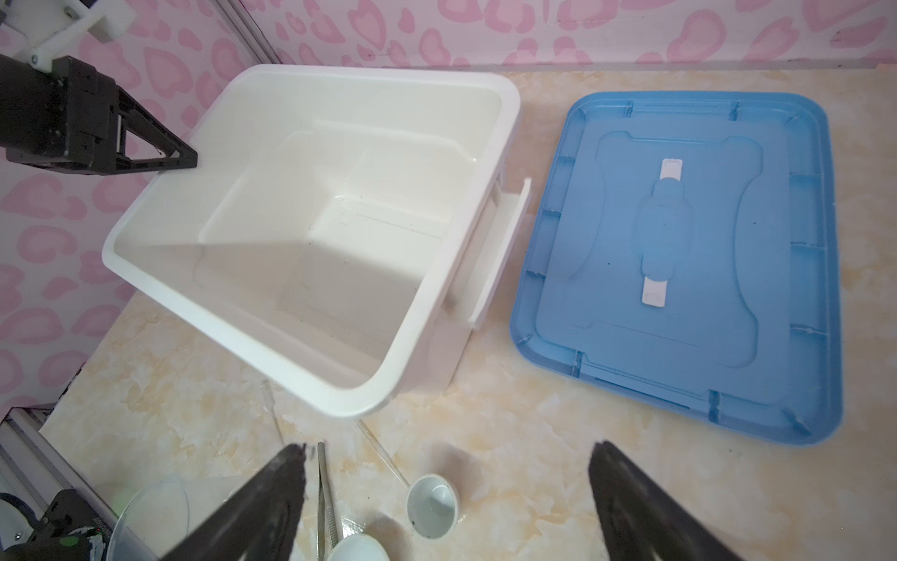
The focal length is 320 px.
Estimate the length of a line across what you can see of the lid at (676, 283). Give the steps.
Real span ≈ 33.6 cm
Edges: (675, 410), (679, 91)
Span in the image = sqrt((679 - 675)^2 + (410 - 91)^2) = 319 px
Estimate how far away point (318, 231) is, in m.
0.446
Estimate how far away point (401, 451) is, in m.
0.310
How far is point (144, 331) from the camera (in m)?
0.479
